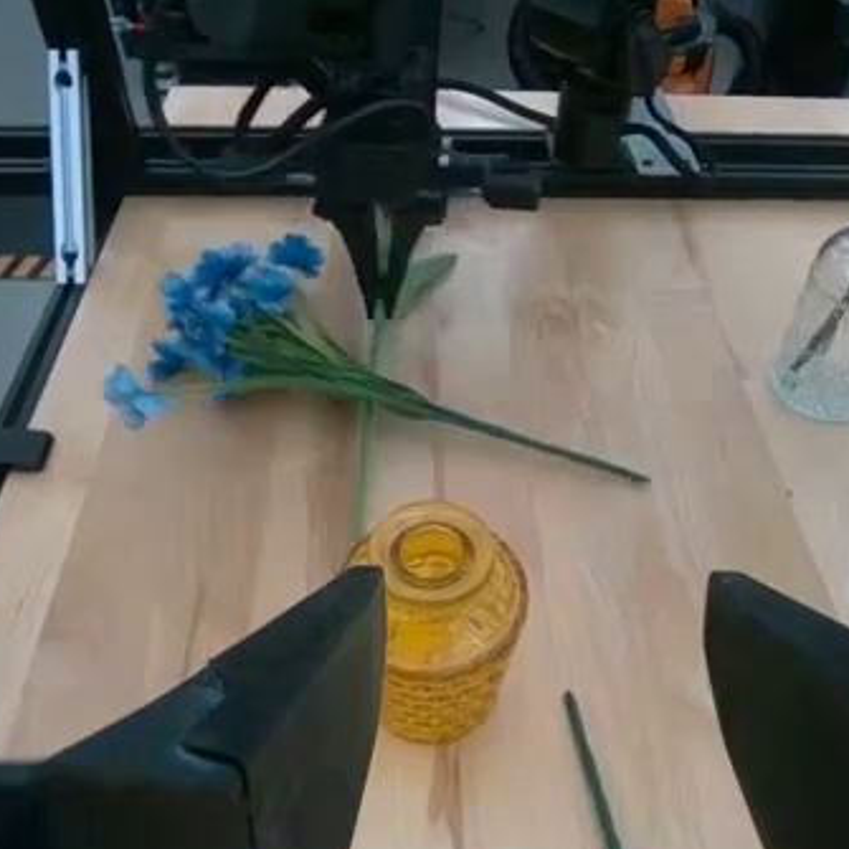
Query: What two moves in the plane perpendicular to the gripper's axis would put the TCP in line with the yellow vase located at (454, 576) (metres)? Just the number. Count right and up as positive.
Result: -0.017, -0.086
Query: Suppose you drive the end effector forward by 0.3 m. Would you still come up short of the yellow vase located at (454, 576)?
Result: no
